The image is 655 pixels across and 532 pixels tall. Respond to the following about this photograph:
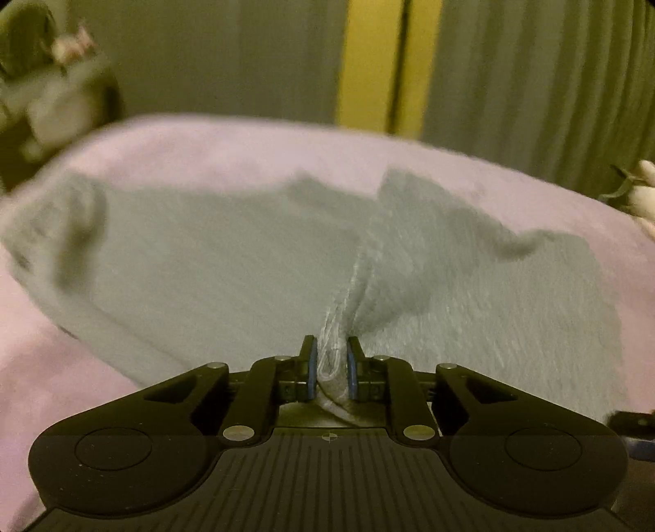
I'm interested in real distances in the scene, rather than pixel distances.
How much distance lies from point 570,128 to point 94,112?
2.213 m

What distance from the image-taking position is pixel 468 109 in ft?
3.388

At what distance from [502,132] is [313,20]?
0.891m

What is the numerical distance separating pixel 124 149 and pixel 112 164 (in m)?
0.073

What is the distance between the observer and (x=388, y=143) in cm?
54.1

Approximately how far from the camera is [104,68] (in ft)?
2.958

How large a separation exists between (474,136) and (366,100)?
47.5 cm

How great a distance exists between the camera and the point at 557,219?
42.4 centimetres

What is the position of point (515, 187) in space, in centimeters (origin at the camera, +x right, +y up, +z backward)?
(34.4, 15.6, -48.3)

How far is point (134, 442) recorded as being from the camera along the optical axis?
0.049 meters

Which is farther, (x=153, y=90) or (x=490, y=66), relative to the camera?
(x=153, y=90)

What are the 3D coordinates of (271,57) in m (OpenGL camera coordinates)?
(-0.243, 0.869, -1.016)

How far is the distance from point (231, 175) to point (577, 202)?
688 millimetres

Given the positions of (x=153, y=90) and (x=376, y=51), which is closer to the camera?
(x=376, y=51)

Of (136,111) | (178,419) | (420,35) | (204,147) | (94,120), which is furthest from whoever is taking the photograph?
(136,111)

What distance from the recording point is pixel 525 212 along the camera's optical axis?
0.419 metres

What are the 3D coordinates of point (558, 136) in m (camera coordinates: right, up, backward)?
(0.988, 0.588, -0.965)

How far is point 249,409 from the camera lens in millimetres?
70

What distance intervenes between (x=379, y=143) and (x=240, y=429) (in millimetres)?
559

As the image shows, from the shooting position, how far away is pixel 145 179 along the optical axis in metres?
0.397

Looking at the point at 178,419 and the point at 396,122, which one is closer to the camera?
the point at 178,419

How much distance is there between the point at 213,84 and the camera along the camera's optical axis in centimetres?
111.5

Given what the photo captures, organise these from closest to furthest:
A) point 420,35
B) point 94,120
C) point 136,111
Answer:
point 420,35
point 94,120
point 136,111
